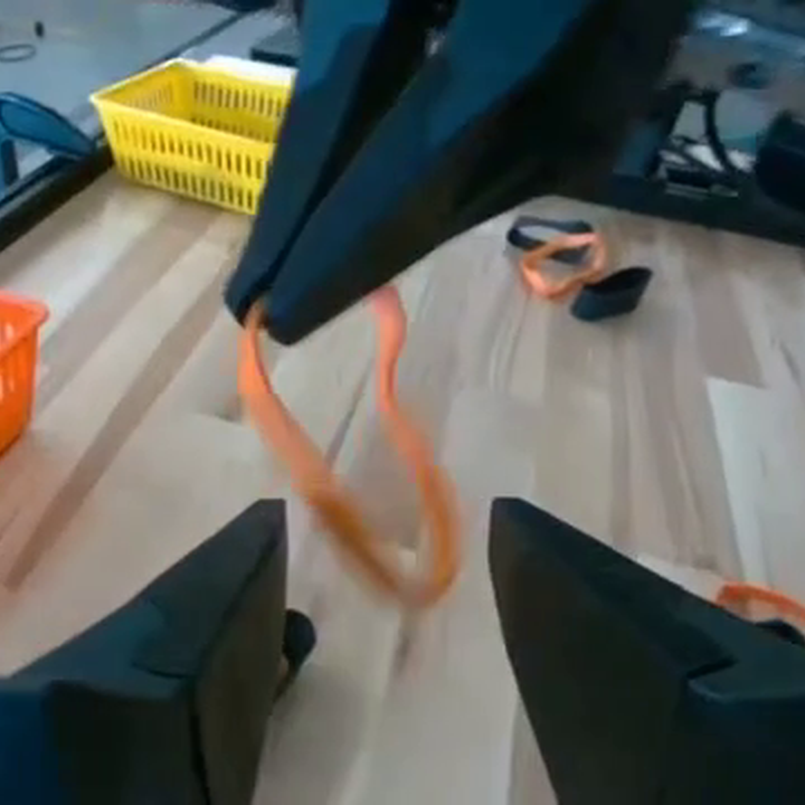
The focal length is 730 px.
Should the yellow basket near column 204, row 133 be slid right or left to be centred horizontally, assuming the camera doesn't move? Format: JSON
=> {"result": "right"}
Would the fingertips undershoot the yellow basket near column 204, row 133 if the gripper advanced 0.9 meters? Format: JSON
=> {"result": false}
